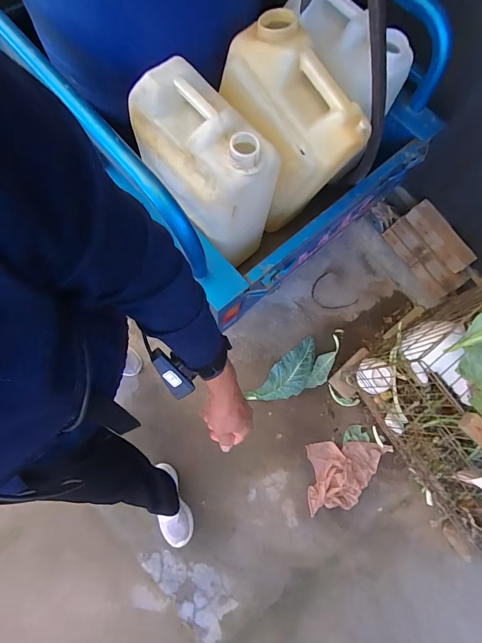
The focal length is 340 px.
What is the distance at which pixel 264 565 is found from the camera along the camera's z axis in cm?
109.9

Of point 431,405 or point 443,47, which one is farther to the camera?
point 431,405

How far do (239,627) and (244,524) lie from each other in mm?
278

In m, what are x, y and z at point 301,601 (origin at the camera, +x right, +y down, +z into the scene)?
(0.190, 0.877, 1.070)

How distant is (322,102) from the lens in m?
0.666

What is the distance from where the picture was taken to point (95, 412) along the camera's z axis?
0.400 m

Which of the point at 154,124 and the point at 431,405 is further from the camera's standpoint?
the point at 431,405

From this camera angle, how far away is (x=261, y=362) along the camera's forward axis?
1.279 m

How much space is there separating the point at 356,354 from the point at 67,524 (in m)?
1.151

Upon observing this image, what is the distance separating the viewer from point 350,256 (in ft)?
4.661

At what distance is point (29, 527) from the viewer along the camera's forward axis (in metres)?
1.101

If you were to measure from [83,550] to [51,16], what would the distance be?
4.623ft

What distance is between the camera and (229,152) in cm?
62.1

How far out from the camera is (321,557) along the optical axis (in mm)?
1114

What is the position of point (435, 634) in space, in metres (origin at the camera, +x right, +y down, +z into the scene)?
(0.588, 0.942, 1.030)

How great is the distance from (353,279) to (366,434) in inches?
23.88

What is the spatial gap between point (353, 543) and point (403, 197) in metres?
1.194

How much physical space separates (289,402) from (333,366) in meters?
0.213

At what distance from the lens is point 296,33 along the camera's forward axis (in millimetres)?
608

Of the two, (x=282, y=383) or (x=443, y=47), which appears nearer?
(x=443, y=47)

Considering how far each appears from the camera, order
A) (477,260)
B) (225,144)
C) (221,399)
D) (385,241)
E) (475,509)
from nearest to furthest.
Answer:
(221,399) → (225,144) → (475,509) → (477,260) → (385,241)

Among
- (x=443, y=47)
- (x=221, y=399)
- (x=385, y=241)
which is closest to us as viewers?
(x=221, y=399)

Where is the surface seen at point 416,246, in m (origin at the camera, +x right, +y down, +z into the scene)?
(0.628, -0.267, 1.222)
